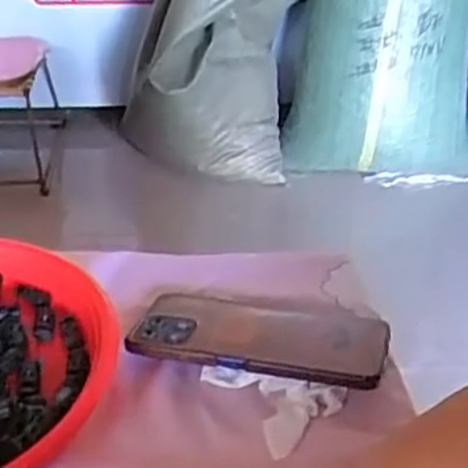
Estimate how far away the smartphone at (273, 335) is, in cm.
50.6
